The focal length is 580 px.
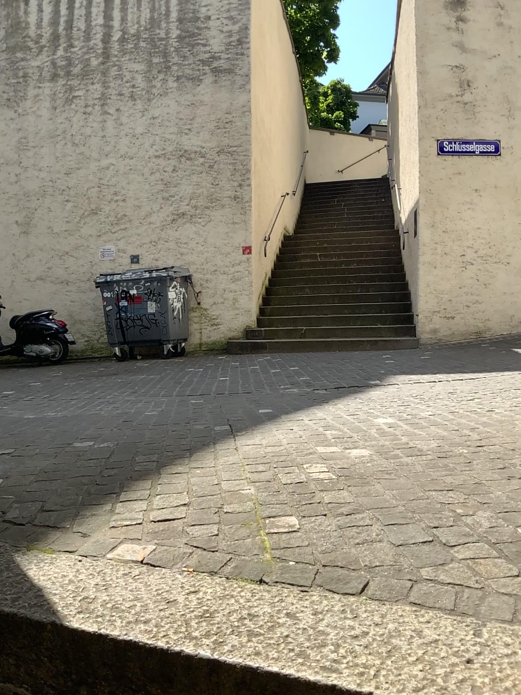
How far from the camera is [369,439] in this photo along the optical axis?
2.53 m

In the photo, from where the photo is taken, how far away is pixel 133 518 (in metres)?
1.73

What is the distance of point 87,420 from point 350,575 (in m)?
2.27

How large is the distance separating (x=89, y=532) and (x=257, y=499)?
1.69 feet

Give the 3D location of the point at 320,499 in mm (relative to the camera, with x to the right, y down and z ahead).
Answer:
(183, 482, 1811)

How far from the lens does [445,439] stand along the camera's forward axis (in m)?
2.47

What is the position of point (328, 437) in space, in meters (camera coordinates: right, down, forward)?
(0.30, 0.41, 2.60)

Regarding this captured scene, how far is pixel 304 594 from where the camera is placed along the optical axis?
125 cm

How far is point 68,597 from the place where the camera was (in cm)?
128

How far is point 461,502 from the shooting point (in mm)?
1730

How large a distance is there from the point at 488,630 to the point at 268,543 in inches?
23.4

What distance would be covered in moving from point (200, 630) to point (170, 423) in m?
2.02

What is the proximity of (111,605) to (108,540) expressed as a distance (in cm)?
36

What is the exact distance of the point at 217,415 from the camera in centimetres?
327

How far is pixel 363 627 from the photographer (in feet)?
3.65

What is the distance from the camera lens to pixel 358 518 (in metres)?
1.65

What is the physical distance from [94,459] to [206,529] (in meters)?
0.94

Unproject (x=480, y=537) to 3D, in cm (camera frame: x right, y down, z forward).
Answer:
(56, 49, 148)
